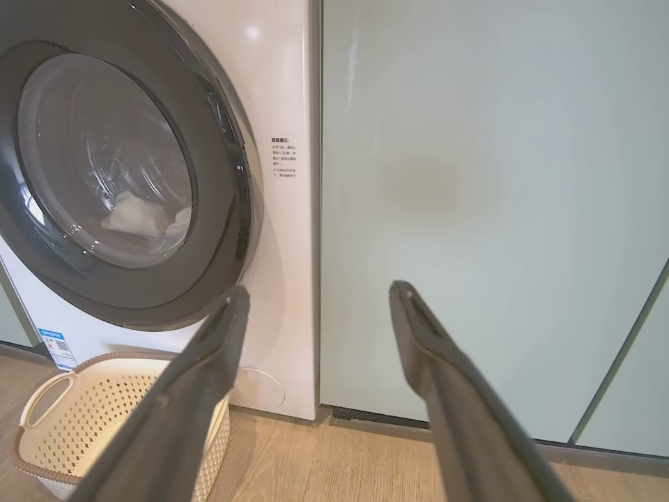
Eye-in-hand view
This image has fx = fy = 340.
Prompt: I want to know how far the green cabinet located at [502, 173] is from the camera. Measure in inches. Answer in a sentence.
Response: The green cabinet located at [502, 173] is at a depth of 15.1 in.

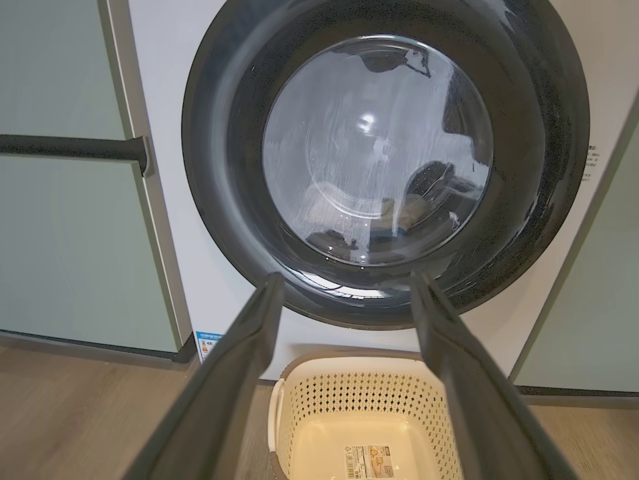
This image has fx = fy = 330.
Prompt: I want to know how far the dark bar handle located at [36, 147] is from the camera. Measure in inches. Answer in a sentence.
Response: The dark bar handle located at [36, 147] is at a depth of 19.2 in.

